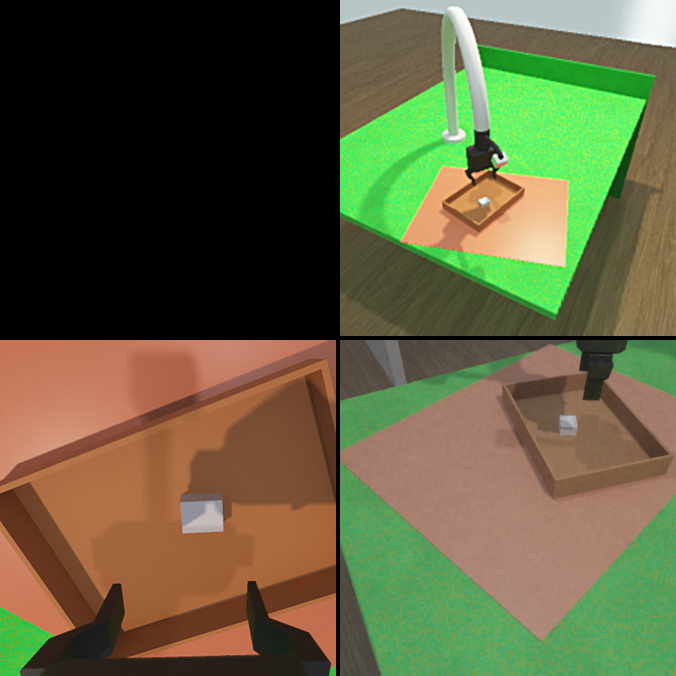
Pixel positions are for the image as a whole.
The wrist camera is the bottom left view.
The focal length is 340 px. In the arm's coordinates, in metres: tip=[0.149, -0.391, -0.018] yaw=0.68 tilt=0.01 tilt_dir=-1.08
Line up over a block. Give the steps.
Block: at (201, 512)
Going straight down, the gripper lands at: (190, 529)
Gap right in the image ≈ 0.008 m
Gap up in the image ≈ 0.019 m
Image right, in the arm's axes = (cos(yaw), sin(yaw)) = (cos(0.68), sin(0.68)) = (0.778, 0.629)
Image up, in the arm's axes = (-sin(yaw), cos(yaw)) = (-0.629, 0.778)
Move = gap right × image right + gap up × image up = 0.008 × (0.778, 0.629) + 0.019 × (-0.629, 0.778) = (-0.006, 0.020) m
Target = tip + move = (0.149, -0.391) + (-0.006, 0.020) = (0.143, -0.371) m
Distance to move = √((-0.006)² + 0.020²) = 0.021 m
Lined up to begin with (within 0.02 m)? 0.021 ≥ 0.02, so no
